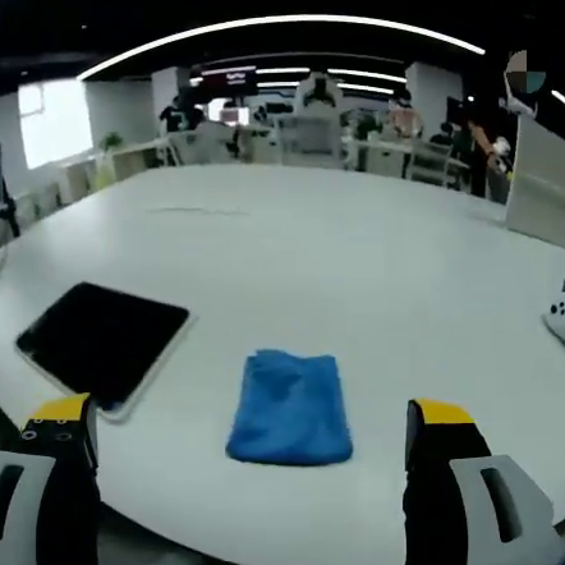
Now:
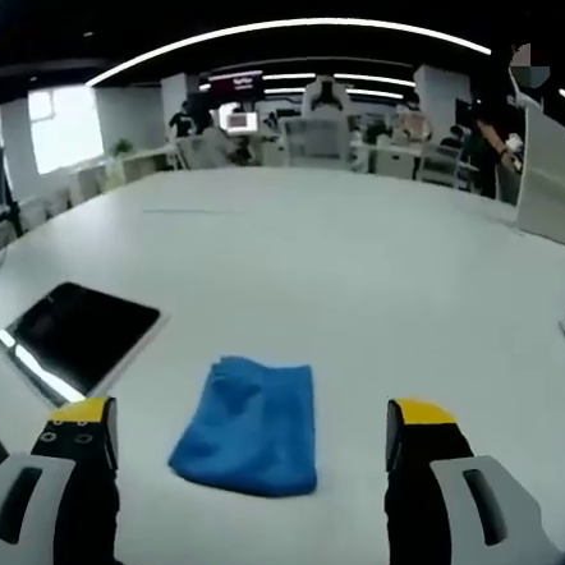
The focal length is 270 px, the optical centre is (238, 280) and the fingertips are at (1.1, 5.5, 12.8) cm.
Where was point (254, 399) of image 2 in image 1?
[296, 386]
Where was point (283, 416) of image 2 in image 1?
[318, 398]
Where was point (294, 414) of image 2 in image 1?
[327, 396]
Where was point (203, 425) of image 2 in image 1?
[251, 412]
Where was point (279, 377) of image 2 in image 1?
[309, 366]
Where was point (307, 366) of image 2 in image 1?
[330, 355]
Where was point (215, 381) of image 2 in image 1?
[254, 373]
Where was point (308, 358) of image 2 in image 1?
[329, 349]
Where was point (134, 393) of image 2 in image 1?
[176, 388]
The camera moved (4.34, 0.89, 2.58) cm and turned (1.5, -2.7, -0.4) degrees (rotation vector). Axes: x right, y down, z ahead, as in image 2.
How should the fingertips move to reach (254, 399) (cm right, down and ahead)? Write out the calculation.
Same point in image 1: (296, 386)
Lens distortion: small
With the camera's turn undone = (296, 386) rotated by (-1.5, 2.7, 0.4) degrees = (309, 396)
Disparity in x = 309 - 254 = 55 px
Pixels from centre = 309 - 238 = 71 px
Depth = (focal length * move right - pixels from centre * move ahead) / disparity = (270 * 4.34 - 71 * 2.58) / 55 = (1171.8 - 183.18) / 55 = 988.62 / 55 = 18.0 cm
Right of the camera ≈ 1.2 cm
Down from the camera ≈ 8.5 cm
From the fingertips = (right, down, depth) - fingertips = (1.2, 8.5, 18.0) - (1.1, 5.5, 12.8) = (0.1, 3.0, 5.2) cm
Between the fingers? no
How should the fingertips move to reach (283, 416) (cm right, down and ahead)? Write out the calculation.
Same point in image 1: (318, 398)
Lens distortion: too large to triangulate
Depth by eye ≈ 16.7 cm
Right of the camera ≈ 3.1 cm
Down from the camera ≈ 9.3 cm
From the fingertips = (right, down, depth) - fingertips = (3.1, 9.3, 16.7) - (1.1, 5.5, 12.8) = (2.0, 3.8, 3.9) cm
Between the fingers? no
